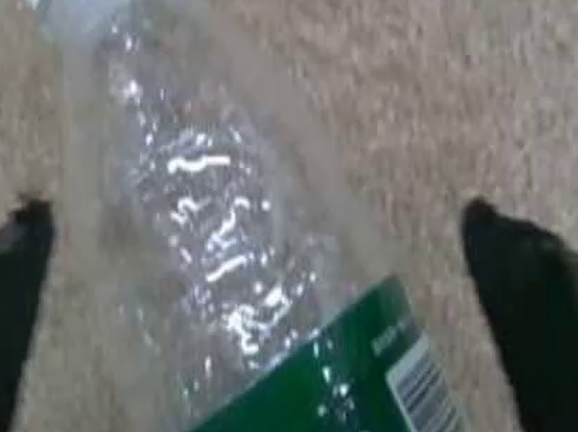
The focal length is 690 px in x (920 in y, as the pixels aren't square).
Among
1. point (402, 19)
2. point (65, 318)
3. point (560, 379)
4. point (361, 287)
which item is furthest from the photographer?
point (402, 19)

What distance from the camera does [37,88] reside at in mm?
175

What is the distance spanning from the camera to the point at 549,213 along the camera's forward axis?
18.9 cm

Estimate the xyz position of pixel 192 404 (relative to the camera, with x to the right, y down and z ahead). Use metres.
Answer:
(-0.017, 0.025, 0.122)

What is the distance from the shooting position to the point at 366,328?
0.122 m

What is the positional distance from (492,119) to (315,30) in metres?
0.050

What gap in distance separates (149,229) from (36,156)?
0.060 metres

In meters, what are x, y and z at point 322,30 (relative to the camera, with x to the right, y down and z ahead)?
(0.008, -0.037, 0.187)

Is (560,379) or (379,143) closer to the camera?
(560,379)

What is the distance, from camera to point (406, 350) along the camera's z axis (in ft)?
0.411

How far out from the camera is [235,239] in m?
0.127

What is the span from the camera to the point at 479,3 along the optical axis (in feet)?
0.636

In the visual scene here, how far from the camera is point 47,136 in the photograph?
0.173 metres

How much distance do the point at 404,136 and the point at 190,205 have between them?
7.7 cm

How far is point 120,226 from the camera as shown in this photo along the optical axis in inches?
5.17

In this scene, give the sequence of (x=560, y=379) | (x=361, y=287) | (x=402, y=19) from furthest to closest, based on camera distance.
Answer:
1. (x=402, y=19)
2. (x=361, y=287)
3. (x=560, y=379)

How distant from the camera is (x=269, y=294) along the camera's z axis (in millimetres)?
123

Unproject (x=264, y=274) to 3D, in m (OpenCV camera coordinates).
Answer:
(-0.005, 0.008, 0.124)

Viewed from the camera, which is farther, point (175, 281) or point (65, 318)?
point (65, 318)

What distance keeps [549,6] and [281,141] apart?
9.9cm
